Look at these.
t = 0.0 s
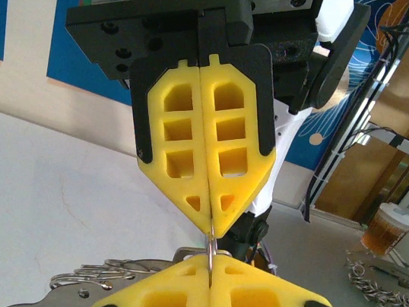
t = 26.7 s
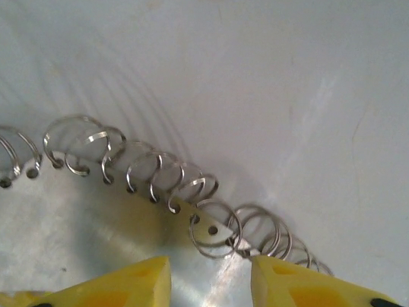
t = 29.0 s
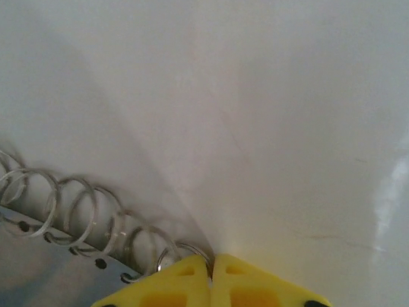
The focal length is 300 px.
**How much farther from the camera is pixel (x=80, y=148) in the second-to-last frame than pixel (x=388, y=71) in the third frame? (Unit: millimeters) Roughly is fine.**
47

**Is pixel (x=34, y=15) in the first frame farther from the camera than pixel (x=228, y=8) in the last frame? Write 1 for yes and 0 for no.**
1

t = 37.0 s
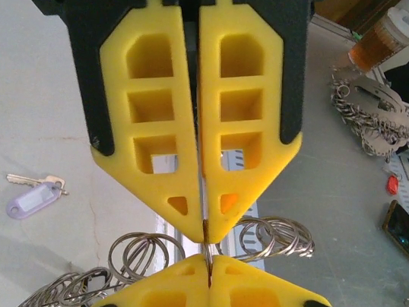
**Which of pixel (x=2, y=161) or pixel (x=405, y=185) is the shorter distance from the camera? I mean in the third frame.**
pixel (x=405, y=185)

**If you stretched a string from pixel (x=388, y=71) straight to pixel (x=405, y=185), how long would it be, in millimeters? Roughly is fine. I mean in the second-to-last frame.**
29

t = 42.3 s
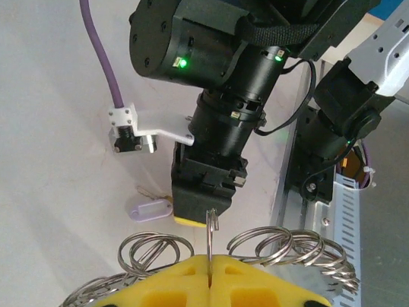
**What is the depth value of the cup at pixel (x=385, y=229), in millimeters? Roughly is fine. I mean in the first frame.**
763

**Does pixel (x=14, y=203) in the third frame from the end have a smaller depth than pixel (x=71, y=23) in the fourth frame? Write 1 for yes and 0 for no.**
0

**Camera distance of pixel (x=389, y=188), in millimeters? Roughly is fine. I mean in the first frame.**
1060

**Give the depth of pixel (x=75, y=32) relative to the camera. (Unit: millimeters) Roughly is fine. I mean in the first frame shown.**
116

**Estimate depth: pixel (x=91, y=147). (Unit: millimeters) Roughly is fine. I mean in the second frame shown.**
118

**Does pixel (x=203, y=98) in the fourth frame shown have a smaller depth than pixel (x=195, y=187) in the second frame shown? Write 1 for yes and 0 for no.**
1

